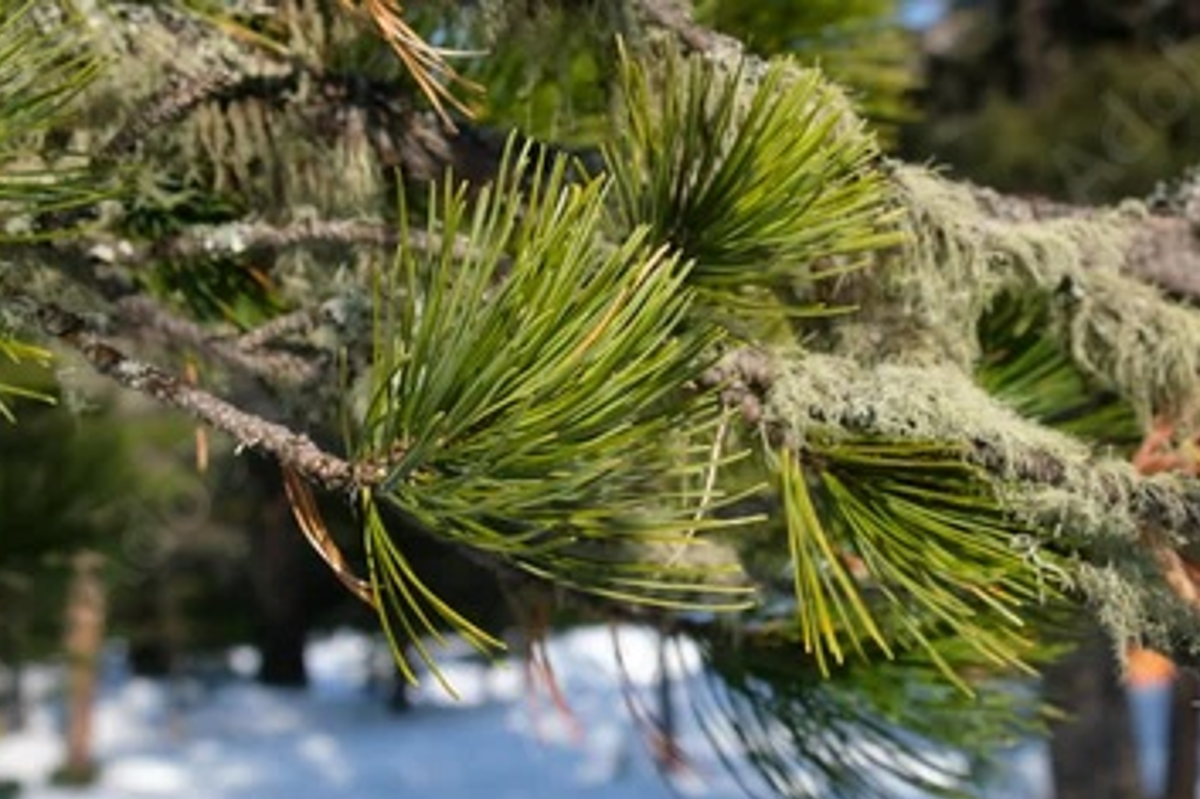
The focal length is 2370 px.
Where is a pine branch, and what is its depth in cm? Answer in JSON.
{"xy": [195, 399], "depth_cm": 64.4}
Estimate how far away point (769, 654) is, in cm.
78.3
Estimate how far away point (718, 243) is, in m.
0.654
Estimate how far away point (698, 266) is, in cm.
65.7
